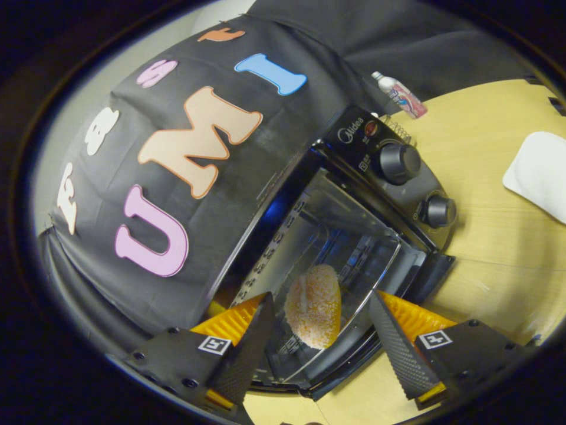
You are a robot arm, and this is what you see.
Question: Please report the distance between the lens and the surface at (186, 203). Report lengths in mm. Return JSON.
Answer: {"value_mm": 556}

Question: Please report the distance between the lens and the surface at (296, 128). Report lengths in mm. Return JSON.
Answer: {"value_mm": 610}

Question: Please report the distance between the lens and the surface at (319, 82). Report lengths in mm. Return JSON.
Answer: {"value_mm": 611}

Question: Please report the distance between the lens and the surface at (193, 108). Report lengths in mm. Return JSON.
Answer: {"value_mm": 528}

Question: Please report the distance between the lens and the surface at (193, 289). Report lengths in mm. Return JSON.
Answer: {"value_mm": 571}

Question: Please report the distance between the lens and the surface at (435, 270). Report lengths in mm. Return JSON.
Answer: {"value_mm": 138}

